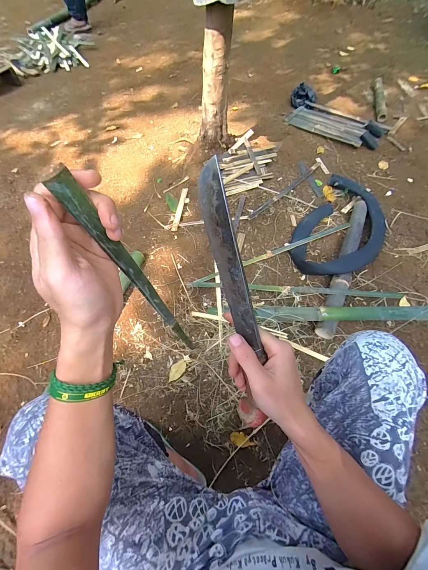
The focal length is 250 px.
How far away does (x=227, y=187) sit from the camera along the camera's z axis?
116.6cm

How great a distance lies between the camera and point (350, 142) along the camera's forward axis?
1.540 m

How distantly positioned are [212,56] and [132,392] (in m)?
1.234

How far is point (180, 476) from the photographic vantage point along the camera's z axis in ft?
1.424

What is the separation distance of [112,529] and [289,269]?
0.904 meters

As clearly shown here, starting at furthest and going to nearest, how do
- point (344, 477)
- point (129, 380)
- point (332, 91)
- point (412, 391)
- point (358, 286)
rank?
1. point (332, 91)
2. point (358, 286)
3. point (129, 380)
4. point (412, 391)
5. point (344, 477)

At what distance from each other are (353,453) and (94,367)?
38.5 centimetres

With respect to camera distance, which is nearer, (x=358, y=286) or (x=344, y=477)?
(x=344, y=477)

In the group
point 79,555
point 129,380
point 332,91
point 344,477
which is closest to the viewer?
point 79,555

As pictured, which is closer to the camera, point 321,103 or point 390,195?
point 390,195

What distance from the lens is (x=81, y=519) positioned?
25.1 centimetres

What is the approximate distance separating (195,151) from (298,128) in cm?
77.7

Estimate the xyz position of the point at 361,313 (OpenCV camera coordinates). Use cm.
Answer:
(48.6, 9.4, 83.3)

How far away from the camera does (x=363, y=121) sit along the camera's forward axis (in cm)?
167.8

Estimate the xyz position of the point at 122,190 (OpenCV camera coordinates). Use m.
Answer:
(-0.461, -0.475, 1.276)

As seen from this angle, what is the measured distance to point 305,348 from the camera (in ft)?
2.822

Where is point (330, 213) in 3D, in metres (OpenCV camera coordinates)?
(0.548, -0.337, 1.190)

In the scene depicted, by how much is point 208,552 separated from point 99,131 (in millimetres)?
2029

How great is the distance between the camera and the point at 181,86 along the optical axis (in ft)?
6.817

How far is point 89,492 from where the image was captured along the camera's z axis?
0.846 ft

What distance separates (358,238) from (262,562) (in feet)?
3.574

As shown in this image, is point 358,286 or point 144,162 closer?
point 358,286

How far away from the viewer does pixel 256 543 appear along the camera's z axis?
0.365 m
